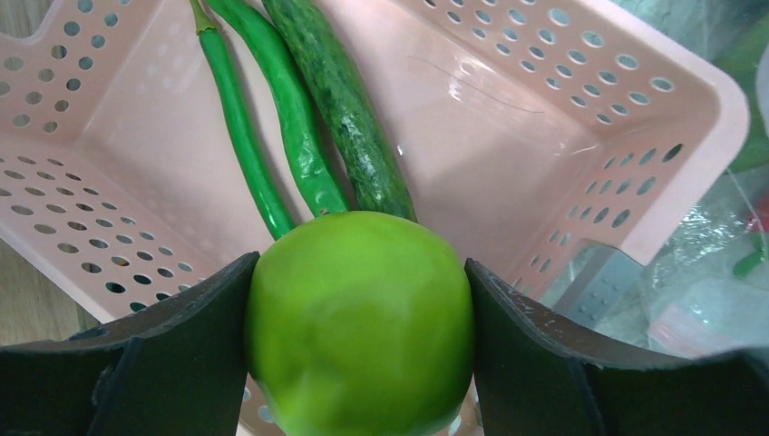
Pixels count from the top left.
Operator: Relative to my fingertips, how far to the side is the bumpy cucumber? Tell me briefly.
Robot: For the bumpy cucumber: 1.2 centimeters to the left.
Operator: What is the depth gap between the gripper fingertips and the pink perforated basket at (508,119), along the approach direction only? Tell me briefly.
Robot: 9.8 centimeters ahead.
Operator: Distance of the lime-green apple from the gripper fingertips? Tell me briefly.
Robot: Something like 5.2 centimeters.
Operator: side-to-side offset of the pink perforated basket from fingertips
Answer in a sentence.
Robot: That's 7.3 centimeters to the right.
